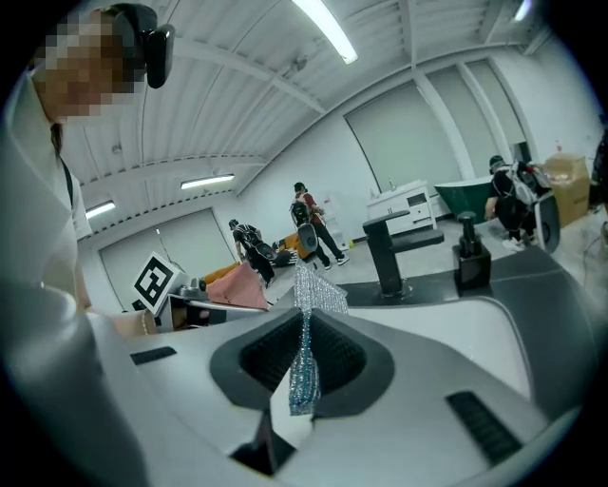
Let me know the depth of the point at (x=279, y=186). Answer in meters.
roughly 3.560 m

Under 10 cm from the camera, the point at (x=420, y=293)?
no

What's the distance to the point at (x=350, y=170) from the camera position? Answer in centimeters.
roughly 257.2 cm

